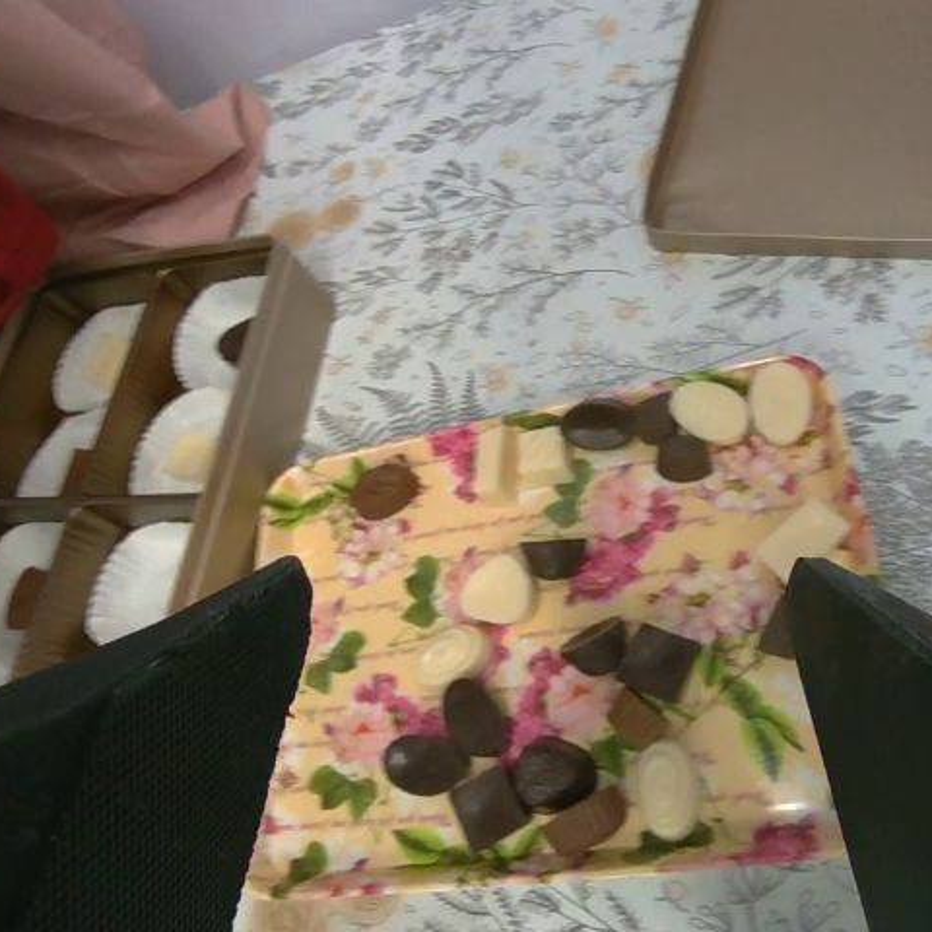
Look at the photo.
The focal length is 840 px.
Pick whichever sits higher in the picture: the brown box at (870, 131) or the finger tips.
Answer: The brown box at (870, 131).
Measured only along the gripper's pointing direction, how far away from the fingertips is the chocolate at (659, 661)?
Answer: 8.0 cm.
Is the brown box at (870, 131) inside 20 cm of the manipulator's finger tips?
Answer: No.
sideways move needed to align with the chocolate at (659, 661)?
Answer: Right by 4.3 cm.
